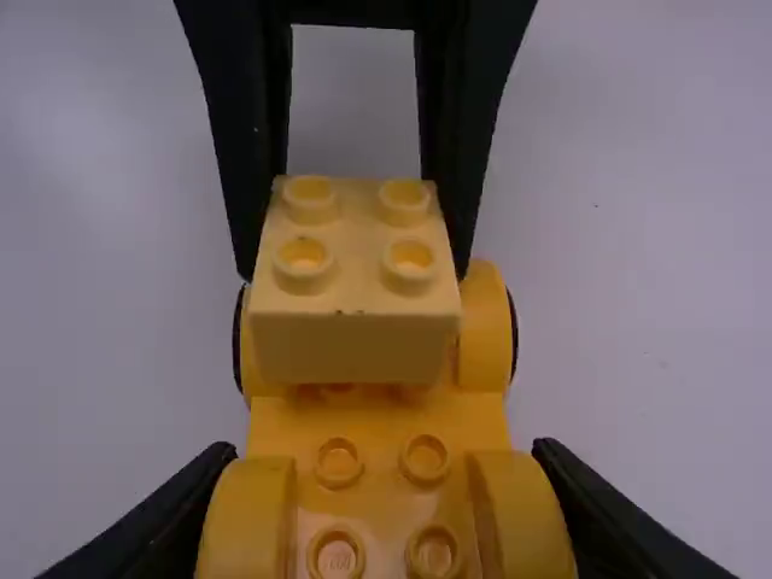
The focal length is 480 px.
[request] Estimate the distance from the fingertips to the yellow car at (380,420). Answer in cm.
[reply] about 1.3 cm
